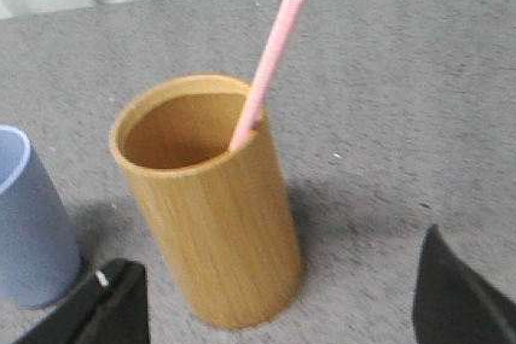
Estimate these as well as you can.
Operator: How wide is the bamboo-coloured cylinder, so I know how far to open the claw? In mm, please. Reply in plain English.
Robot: 74 millimetres
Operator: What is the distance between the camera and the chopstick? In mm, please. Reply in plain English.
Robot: The camera is 258 millimetres from the chopstick.
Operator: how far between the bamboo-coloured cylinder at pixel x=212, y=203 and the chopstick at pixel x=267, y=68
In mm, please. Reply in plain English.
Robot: I get 74 millimetres.
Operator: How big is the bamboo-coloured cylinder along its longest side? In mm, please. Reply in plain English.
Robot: 151 millimetres.
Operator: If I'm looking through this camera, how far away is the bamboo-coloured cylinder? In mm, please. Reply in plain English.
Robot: About 288 millimetres from the camera.
